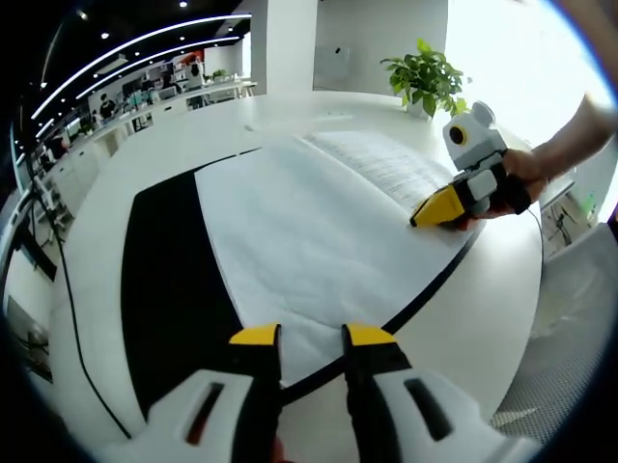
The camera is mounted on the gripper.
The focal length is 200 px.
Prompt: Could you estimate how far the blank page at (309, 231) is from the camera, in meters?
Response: 0.178

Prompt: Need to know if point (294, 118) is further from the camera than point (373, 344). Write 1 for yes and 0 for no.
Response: 1

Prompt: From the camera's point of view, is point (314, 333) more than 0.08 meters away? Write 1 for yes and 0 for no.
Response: 1

